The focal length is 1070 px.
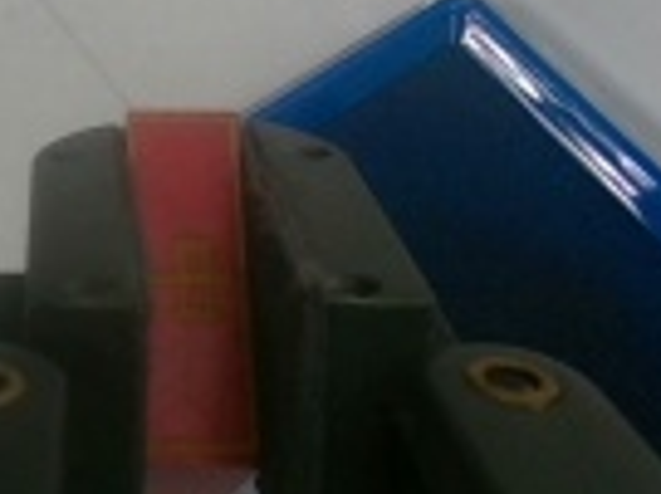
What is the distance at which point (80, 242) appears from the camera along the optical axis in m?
0.084

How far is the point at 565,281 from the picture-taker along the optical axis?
0.593 feet

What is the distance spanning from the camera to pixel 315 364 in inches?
3.08

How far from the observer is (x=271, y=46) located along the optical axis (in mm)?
214

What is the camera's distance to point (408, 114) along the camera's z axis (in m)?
0.191

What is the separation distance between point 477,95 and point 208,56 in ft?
0.175

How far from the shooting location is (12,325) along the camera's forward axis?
79 millimetres

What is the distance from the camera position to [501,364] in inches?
3.06

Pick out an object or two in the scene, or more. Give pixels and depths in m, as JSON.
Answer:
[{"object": "small red block", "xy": [188, 305], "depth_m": 0.094}, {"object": "shallow blue tray", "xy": [619, 281], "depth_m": 0.182}]

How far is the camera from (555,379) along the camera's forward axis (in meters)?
0.077

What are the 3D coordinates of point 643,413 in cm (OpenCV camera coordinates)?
(4.4, 2.4, 17.3)

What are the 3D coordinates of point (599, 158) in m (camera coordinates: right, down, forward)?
(0.043, -0.015, 0.189)

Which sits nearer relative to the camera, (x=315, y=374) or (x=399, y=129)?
(x=315, y=374)

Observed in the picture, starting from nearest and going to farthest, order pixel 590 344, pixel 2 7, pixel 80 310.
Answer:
1. pixel 80 310
2. pixel 590 344
3. pixel 2 7

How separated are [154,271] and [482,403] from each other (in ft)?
0.111

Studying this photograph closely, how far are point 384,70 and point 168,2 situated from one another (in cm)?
5.1

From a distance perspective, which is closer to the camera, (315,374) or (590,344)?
(315,374)

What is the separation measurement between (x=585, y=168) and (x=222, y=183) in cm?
10.0
